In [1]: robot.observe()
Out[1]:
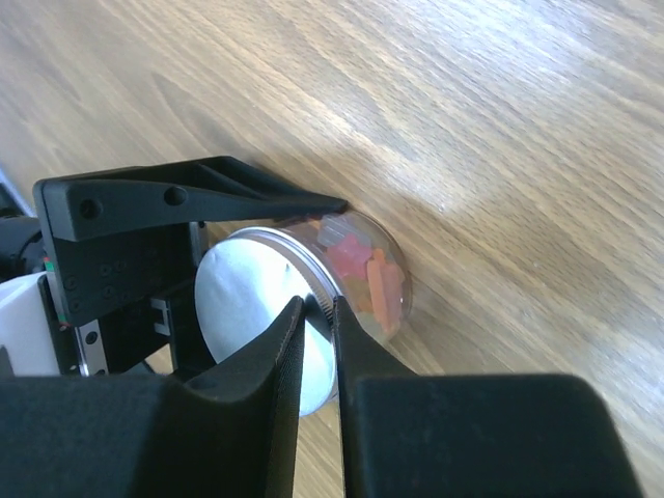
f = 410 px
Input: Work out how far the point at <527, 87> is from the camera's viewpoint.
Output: 15.1 cm
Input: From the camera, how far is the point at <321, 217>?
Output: 19.3 cm
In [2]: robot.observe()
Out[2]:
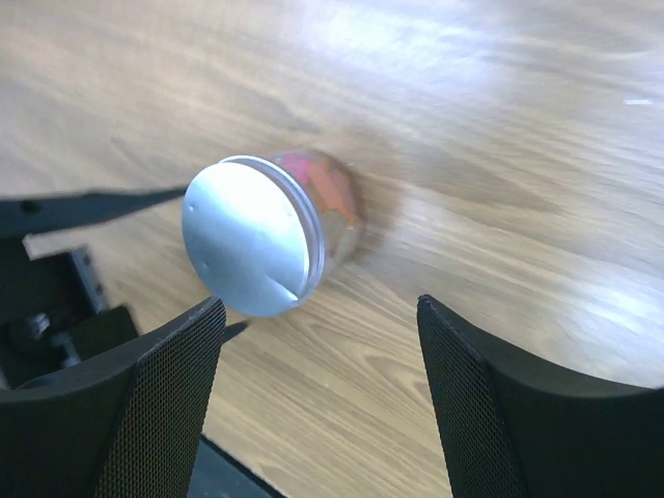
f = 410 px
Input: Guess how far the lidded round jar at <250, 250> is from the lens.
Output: 20.5 cm
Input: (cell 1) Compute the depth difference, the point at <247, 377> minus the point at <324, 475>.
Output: -20.2 cm
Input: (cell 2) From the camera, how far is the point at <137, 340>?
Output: 10.4 cm
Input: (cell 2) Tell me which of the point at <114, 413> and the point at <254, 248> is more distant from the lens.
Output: the point at <254, 248>
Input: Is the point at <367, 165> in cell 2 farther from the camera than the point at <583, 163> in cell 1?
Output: yes
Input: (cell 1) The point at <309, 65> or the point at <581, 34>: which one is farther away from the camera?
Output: the point at <309, 65>
